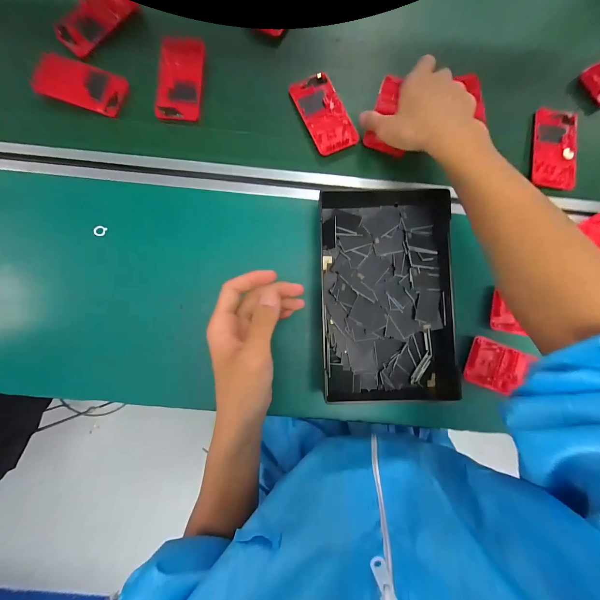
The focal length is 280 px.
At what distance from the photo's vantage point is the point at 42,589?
3.583 ft

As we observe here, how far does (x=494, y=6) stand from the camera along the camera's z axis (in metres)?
0.724

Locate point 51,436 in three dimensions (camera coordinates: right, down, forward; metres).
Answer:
(-0.990, 0.547, 1.098)

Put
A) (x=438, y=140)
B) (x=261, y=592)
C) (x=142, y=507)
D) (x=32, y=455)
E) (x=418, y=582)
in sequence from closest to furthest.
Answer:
(x=418, y=582)
(x=261, y=592)
(x=438, y=140)
(x=32, y=455)
(x=142, y=507)

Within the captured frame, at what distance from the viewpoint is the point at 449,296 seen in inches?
13.26

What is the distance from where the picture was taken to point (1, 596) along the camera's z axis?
3.258ft

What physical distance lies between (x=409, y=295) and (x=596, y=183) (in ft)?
1.171

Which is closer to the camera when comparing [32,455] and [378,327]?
[378,327]

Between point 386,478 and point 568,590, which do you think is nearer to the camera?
point 568,590

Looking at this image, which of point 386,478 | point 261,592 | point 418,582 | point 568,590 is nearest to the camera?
point 568,590

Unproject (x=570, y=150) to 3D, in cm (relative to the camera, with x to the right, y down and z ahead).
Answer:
(38.8, -21.4, 39.5)

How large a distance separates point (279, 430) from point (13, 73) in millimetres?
746

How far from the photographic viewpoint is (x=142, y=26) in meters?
0.438

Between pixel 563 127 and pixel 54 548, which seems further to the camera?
pixel 54 548

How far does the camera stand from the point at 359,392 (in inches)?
13.61

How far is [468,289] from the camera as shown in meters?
0.379

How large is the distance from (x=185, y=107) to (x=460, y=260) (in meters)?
0.440

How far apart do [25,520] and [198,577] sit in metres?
1.430

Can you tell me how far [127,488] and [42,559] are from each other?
13.07 inches

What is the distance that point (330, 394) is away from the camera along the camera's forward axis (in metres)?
0.335

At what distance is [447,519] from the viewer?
214mm

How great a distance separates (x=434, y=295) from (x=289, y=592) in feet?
1.051

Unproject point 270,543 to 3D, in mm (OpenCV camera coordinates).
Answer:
(-25, 212, 240)
